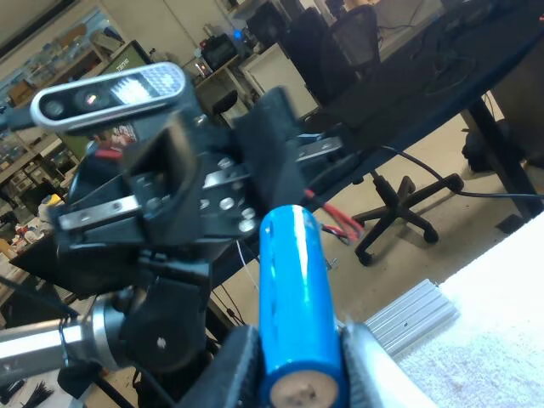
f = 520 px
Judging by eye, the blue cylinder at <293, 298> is 0.10 m from the camera.
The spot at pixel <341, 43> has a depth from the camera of 2.36 m.
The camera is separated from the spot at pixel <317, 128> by 1.47 m.
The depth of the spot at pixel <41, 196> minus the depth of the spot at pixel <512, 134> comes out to 3.07 m.
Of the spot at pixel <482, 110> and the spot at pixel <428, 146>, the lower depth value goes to the spot at pixel <482, 110>.
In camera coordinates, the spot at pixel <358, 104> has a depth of 1.45 m.
